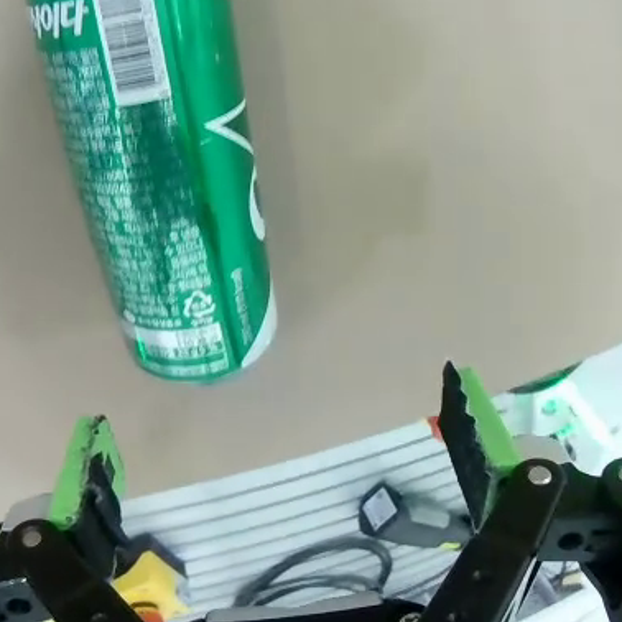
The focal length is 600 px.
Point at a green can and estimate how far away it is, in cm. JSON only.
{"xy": [157, 152], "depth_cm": 14.3}
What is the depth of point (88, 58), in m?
0.131
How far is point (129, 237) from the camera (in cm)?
15.6
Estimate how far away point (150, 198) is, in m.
0.149
